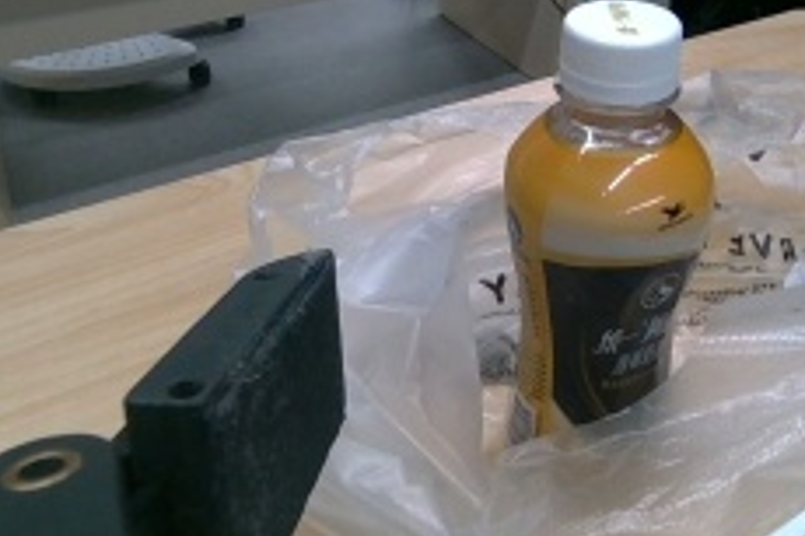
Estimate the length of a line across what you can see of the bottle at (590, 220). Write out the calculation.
Real span ≈ 5.3 cm
Edge pixels: (509, 223), (709, 218)
Span in the image = √((709 − 509)² + (223 − 218)²) = 200 px
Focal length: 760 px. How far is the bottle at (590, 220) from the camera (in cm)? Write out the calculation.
Distance from the camera = focal length × real span / span in the image = 760 × 5.3 / 200 = 20.1 cm
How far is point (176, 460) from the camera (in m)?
0.066
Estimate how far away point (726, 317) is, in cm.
20.1
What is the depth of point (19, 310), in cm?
34.3
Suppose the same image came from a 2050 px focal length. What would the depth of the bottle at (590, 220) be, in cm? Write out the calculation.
Distance from the camera = focal length × real span / span in the image = 2050 × 5.3 / 200 = 54.3 cm
